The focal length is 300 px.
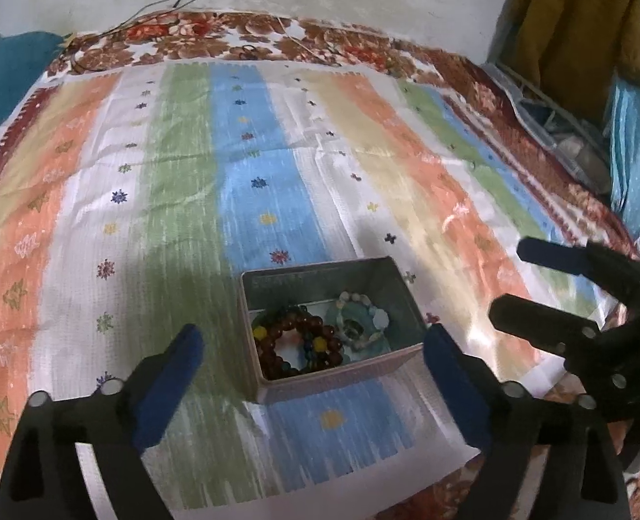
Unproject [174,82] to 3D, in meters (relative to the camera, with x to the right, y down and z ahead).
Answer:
(-0.300, -0.365, 0.482)

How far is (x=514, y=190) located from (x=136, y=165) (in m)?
0.750

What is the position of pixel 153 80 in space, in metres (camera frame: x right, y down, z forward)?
(-0.352, -0.378, 0.474)

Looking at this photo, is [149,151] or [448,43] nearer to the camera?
[149,151]

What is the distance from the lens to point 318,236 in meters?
0.349

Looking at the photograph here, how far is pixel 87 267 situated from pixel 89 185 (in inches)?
5.42

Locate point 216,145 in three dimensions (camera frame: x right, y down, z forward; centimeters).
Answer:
(-15.4, -17.0, 40.1)

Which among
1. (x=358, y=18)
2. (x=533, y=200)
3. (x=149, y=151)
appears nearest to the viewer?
(x=149, y=151)

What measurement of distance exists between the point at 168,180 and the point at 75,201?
0.134 m

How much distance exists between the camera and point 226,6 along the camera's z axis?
65.1 centimetres

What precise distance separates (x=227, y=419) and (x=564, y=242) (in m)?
0.735

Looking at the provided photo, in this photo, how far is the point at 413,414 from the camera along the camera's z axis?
238 mm

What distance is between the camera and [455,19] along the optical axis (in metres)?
0.827

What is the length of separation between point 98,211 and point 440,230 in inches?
18.18

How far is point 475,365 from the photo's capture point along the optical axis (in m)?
0.081

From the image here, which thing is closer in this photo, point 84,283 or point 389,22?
point 84,283

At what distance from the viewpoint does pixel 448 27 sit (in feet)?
2.832

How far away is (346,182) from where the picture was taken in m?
0.413

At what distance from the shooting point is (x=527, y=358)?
12.28 inches

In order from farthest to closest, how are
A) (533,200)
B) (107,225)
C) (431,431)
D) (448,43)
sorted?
(448,43), (533,200), (107,225), (431,431)

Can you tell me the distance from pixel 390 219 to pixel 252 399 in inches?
11.16

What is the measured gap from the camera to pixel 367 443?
8.49 inches

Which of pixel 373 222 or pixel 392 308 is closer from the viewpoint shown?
pixel 392 308
